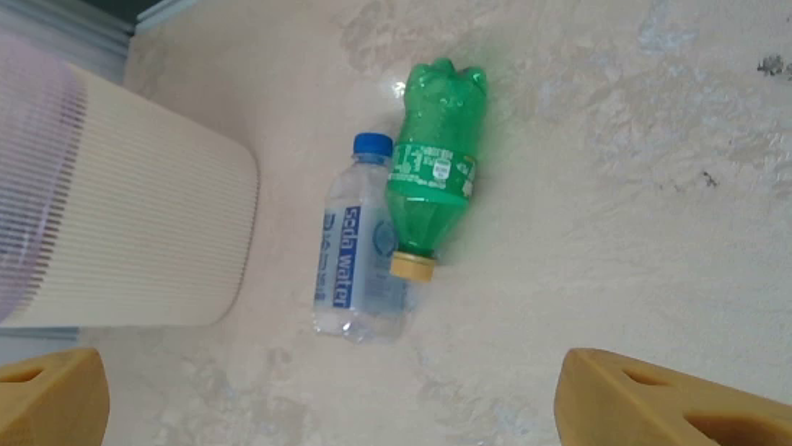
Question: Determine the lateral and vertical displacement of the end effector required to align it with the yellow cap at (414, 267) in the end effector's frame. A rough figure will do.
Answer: Move the gripper 2 in right and 7 in down.

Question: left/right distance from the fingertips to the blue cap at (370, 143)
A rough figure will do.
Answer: Best guess: 1 in right.

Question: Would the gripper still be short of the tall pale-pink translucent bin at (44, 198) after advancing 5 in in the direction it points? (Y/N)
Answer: Y

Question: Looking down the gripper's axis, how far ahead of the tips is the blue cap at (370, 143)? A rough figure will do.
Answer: 14 in forward.

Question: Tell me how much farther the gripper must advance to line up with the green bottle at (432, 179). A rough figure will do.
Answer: About 11 in along the axis.

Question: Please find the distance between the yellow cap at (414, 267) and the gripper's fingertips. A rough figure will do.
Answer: 12 in, roughly.

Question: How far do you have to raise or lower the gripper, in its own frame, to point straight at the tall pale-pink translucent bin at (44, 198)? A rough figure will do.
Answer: Move the gripper 6 in down.

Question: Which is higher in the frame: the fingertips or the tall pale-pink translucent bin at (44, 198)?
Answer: In the frame, the tall pale-pink translucent bin at (44, 198) appears higher than the fingertips.

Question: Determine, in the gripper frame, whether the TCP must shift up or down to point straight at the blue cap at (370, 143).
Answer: To aim directly at the blue cap at (370, 143), the end effector must shift, in its own frame, down.

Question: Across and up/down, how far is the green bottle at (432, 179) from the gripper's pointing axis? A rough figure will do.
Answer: You'd move 3 in right and 4 in down.

